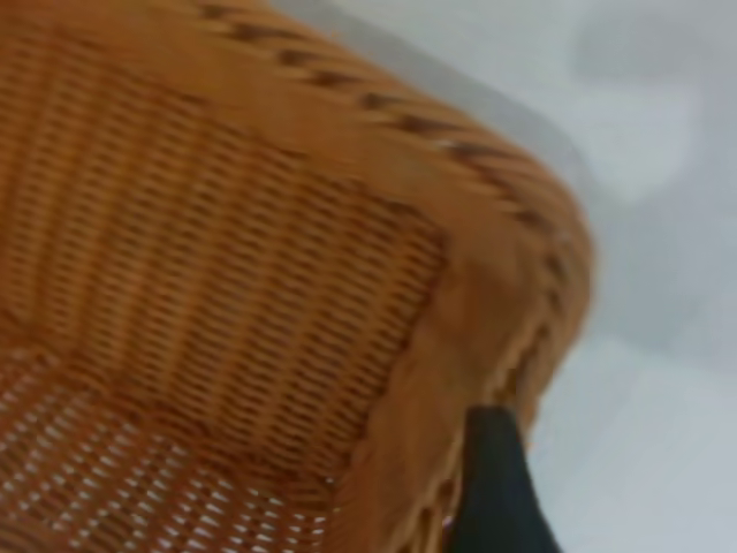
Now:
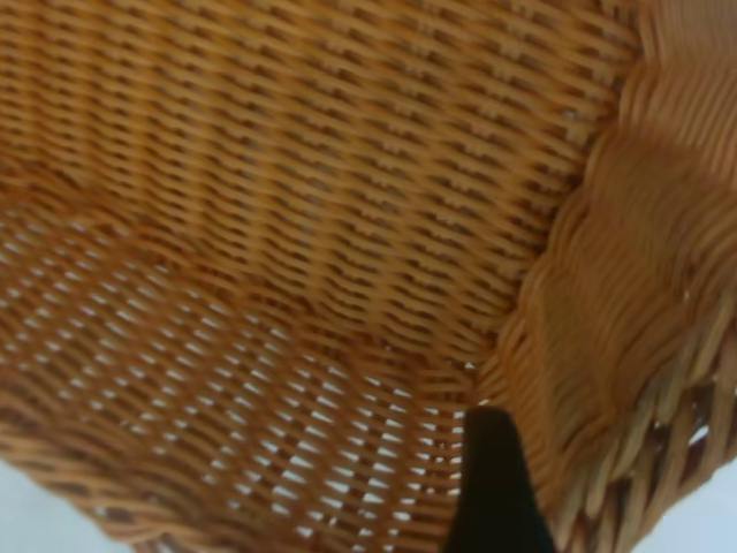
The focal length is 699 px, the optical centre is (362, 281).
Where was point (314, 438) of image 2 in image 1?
[202, 537]
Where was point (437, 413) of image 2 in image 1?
[302, 518]
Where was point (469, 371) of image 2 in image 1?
[328, 484]
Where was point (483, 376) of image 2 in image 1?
[338, 488]
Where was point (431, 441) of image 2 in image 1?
[295, 541]
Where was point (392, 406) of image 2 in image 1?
[267, 512]
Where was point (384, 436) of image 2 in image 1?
[258, 536]
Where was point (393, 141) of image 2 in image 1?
[281, 306]
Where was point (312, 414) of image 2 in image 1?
[201, 518]
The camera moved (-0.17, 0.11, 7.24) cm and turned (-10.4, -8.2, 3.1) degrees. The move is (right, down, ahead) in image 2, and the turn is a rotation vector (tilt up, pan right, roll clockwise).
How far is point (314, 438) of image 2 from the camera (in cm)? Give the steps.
Match in image 1: (202, 537)
Lens distortion: small
Without the rotation = (202, 537) rotated by (10.4, 8.2, -3.1) degrees = (320, 402)
Disparity in y = 402 - 438 = -36 px
Pixels from centre = 402 - 281 = 121 px
Depth = (focal length × move down - pixels from centre × move ahead) / disparity = (699 × 0.11 - 121 × 7.24) / (-36) = (76.89 - 876.04) / (-36) = -799.15 / (-36) = 22.2 cm
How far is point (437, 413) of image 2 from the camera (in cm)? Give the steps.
Match in image 1: (302, 518)
Lens distortion: small
Without the rotation = (302, 518) rotated by (10.4, 8.2, -3.1) degrees = (412, 383)
Disparity in y = 383 - 413 = -30 px
Pixels from centre = 383 - 281 = 102 px
Depth = (focal length × move down - pixels from centre × move ahead) / disparity = (699 × 0.11 - 102 × 7.24) / (-30) = (76.89 - 738.48) / (-30) = -661.59 / (-30) = 22.1 cm
